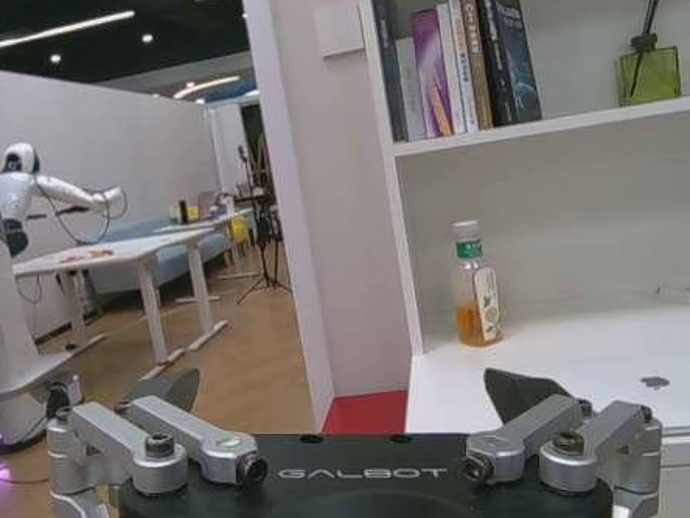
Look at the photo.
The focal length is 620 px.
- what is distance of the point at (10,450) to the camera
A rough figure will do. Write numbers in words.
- two hundred eighty-one centimetres
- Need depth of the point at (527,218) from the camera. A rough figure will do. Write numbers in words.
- one hundred nineteen centimetres
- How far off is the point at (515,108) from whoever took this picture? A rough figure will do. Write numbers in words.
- ninety-eight centimetres
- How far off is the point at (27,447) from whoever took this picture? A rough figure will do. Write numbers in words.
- two hundred eighty-two centimetres
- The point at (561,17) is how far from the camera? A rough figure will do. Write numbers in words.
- one hundred eleven centimetres
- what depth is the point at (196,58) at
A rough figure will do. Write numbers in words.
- six hundred sixty-nine centimetres
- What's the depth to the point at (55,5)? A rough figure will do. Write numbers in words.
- five hundred ninety-four centimetres
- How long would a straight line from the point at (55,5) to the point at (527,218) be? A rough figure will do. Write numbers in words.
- six hundred twenty-nine centimetres
